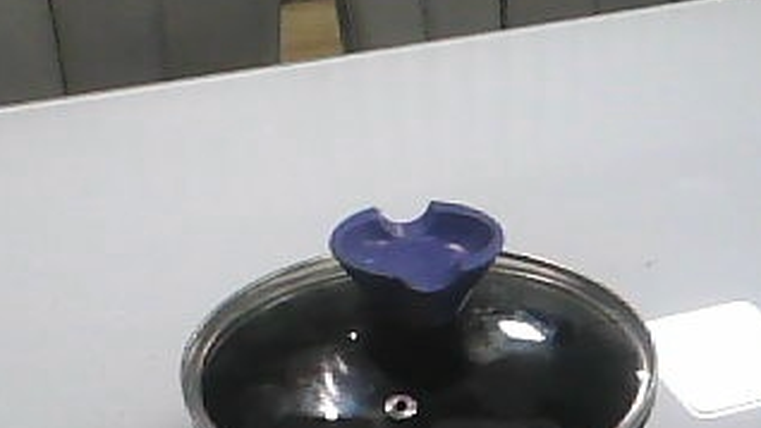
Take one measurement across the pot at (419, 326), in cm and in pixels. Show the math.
True size ≈ 16.9 cm
Opposite edges: (185, 355), (652, 355)
Size in pixels = 652 − 185 = 467 px
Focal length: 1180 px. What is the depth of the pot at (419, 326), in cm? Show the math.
Depth = focal length × true size ÷ size in pixels = 1180 × 16.9 ÷ 467 = 42.7 cm
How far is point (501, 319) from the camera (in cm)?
43.3
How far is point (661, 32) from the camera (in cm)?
97.0
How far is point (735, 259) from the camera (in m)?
0.654
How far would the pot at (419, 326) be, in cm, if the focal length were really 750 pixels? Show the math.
Depth = focal length × true size ÷ size in pixels = 750 × 16.9 ÷ 467 = 27.1 cm
